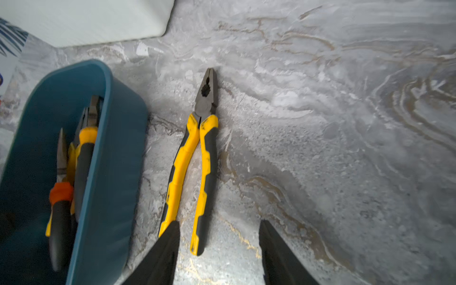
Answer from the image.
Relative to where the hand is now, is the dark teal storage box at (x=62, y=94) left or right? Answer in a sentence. To bring the tool in line with the dark teal storage box at (x=62, y=94), nudge it left.
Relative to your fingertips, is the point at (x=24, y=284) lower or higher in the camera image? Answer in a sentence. The point at (x=24, y=284) is lower in the camera image.
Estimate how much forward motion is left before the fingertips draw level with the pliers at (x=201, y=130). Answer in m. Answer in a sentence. Along the gripper's pointing direction, the pliers at (x=201, y=130) lies ahead of the fingertips by 0.088 meters.
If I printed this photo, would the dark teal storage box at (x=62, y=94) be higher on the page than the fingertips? Yes.
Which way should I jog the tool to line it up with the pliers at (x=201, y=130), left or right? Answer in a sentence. Relative to the end effector, the pliers at (x=201, y=130) falls on the left.
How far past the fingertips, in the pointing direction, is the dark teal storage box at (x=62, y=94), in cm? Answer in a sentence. In the pointing direction, the distance still to close between the jaws and the dark teal storage box at (x=62, y=94) is 16.6 centimeters.
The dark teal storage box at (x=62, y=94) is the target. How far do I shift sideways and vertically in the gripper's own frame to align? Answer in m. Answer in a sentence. The in-plane displacement from the gripper axis to the dark teal storage box at (x=62, y=94) amounts to 0.228 meters left and 0.040 meters up.
